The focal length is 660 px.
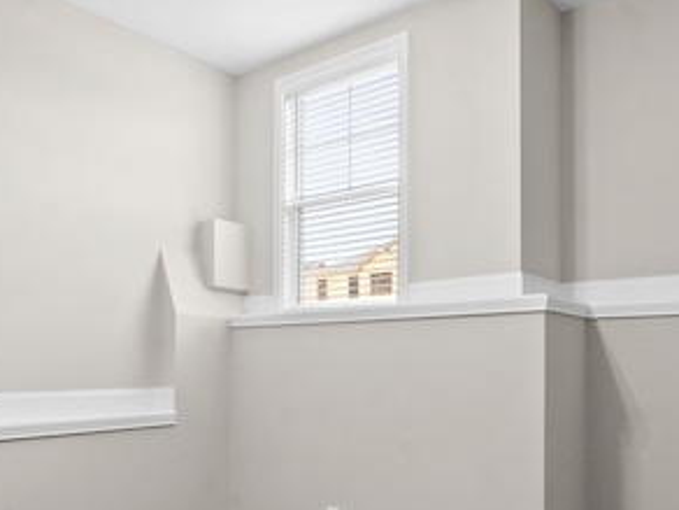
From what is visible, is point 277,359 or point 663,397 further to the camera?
point 277,359

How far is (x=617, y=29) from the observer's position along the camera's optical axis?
3.66 m

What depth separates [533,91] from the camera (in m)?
3.51

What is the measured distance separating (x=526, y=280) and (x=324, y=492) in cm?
159

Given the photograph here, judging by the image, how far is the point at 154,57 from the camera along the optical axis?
4175 mm

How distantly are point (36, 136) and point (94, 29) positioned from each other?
0.76 metres

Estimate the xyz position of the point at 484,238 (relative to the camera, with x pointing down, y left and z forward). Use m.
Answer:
(-0.06, -0.73, 3.41)

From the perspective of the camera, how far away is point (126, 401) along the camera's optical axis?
146 inches

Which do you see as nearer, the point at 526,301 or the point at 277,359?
the point at 526,301

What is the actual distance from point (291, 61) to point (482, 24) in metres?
1.32

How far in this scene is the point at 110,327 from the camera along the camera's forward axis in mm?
3683

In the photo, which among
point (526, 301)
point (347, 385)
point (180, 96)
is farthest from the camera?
point (180, 96)

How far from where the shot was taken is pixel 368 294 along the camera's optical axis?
389 centimetres

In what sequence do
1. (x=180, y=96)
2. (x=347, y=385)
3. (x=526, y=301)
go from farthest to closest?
(x=180, y=96)
(x=347, y=385)
(x=526, y=301)

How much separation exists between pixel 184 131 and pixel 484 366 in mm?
2432

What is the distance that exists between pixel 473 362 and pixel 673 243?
3.75ft

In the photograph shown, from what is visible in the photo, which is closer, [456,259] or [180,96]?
[456,259]

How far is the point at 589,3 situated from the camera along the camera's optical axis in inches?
149

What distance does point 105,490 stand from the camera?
3.37m

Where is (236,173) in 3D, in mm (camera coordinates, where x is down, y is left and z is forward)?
(-528, 715, 4614)

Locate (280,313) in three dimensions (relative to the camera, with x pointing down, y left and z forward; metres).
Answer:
(0.37, 0.37, 4.02)

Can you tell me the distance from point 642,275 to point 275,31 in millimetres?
2467

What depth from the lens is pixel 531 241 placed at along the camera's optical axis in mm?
3346
